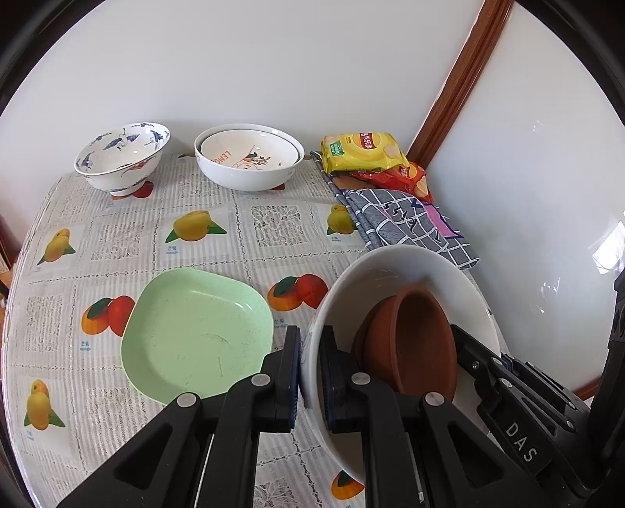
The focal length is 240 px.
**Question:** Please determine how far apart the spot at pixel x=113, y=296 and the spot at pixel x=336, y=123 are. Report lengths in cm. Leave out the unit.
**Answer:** 57.1

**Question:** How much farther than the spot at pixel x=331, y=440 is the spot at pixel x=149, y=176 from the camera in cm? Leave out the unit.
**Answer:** 27.9

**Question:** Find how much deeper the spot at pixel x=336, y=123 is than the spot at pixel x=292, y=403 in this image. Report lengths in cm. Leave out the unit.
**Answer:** 43.1

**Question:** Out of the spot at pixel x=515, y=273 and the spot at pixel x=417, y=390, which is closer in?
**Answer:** spot at pixel x=417, y=390

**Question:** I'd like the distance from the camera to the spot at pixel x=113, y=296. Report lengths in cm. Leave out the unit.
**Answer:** 22.0

